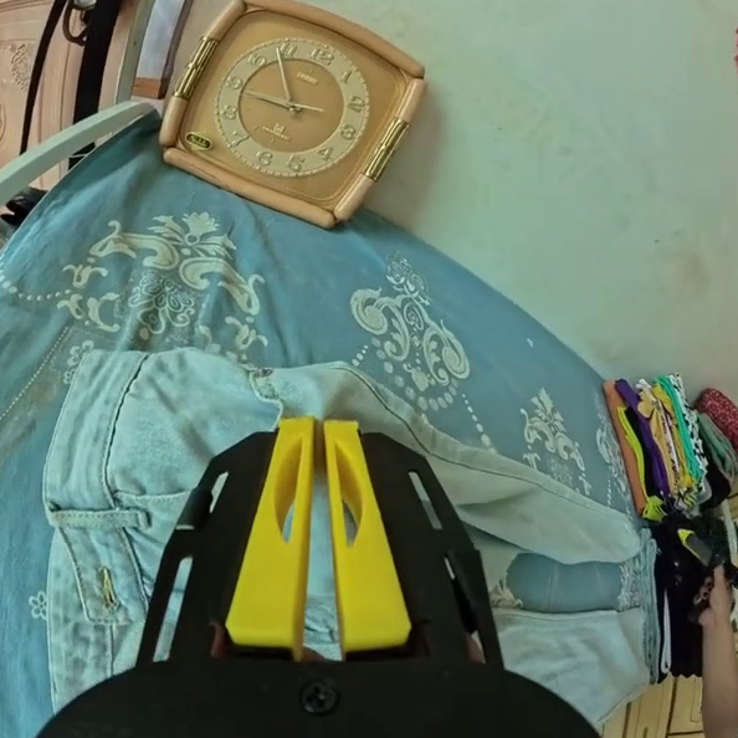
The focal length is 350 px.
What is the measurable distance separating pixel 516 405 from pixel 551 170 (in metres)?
0.627

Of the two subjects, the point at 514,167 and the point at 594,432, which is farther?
the point at 594,432

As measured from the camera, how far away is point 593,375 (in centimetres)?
130.4

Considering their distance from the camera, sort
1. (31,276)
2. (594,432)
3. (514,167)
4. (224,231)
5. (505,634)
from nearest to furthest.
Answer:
1. (31,276)
2. (505,634)
3. (224,231)
4. (514,167)
5. (594,432)

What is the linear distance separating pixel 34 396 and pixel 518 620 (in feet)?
2.579

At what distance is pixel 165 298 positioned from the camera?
1.476 ft

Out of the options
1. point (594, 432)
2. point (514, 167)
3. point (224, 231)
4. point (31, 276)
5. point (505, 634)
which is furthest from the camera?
point (594, 432)

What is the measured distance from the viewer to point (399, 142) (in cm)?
68.9

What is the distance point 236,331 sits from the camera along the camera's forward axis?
0.490 meters

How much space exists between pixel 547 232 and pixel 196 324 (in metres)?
0.972

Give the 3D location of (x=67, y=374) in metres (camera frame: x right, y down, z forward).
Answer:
(-0.353, -0.010, 0.316)

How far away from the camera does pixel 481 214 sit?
0.924 m

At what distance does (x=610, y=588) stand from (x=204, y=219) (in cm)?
128.4

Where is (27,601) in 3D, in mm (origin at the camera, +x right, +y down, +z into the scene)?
(-315, 203, 168)

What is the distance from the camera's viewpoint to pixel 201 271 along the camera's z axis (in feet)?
1.691

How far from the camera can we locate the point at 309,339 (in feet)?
1.828

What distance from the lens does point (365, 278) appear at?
73.2 centimetres

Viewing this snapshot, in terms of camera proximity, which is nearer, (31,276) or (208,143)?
(31,276)

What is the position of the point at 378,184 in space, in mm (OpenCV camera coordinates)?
(36, -489, 873)

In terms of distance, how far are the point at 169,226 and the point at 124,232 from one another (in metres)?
0.081

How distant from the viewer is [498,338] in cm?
92.1

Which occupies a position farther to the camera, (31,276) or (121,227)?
(121,227)

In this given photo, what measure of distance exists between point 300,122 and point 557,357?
1023 mm
